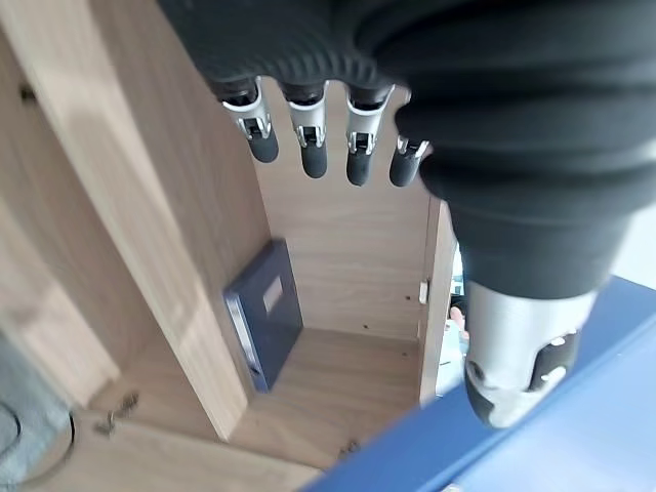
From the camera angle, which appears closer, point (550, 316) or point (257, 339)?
point (550, 316)

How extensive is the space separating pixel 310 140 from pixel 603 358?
19.4cm

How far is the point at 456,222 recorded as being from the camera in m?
0.074

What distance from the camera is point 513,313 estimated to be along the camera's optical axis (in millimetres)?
75

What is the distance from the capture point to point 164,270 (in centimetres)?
46.4

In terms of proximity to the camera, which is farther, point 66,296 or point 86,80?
point 66,296

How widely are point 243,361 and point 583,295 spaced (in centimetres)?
68.7

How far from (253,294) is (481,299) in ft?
1.948

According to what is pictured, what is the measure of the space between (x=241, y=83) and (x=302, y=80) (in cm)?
3.2

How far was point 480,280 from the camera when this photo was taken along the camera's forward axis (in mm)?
78

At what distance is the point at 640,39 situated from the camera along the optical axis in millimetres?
41

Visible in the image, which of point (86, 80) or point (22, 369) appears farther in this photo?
point (22, 369)

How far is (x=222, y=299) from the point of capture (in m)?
0.595

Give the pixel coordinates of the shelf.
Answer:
(328, 379)

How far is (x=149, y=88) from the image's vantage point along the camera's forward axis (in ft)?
1.381

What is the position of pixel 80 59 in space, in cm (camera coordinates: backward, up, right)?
(-33.7, 21.5, -26.8)

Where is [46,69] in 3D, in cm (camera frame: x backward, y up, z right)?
(-30.8, 18.9, -27.9)

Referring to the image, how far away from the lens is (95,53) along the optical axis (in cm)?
35.2
